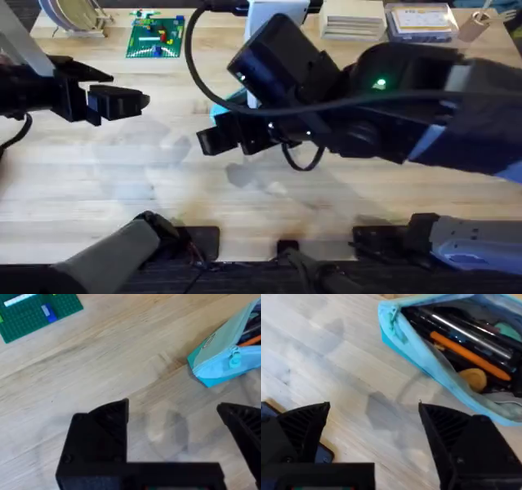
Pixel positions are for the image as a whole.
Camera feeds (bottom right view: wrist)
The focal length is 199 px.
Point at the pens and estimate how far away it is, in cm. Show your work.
Position in the image: (470, 356)
Endpoints: (430, 333), (510, 379)
Apparent size = sqrt((510 - 430)**2 + (379 - 333)**2) = 92 px
Physical size ~ 11.4 cm
Depth = focal length * physical size / apparent size = 199 * 11.4 / 92 = 24.7 cm
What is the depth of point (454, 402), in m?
0.302
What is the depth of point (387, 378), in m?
0.333
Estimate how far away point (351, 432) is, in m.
0.367
